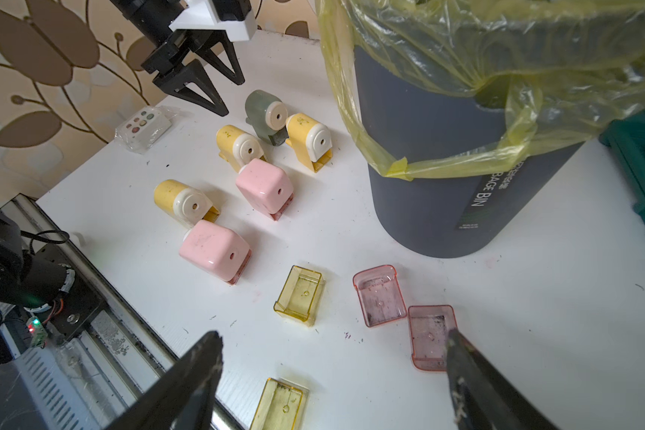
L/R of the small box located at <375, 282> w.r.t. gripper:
right
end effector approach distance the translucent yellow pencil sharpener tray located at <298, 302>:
18.8 cm
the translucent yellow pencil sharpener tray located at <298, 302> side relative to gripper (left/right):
left
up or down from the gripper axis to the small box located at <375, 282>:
down
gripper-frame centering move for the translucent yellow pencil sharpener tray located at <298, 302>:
left 4.9 cm, down 17.4 cm
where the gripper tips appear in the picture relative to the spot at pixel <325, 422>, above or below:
above
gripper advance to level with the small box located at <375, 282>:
19.8 cm
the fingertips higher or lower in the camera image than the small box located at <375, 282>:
lower
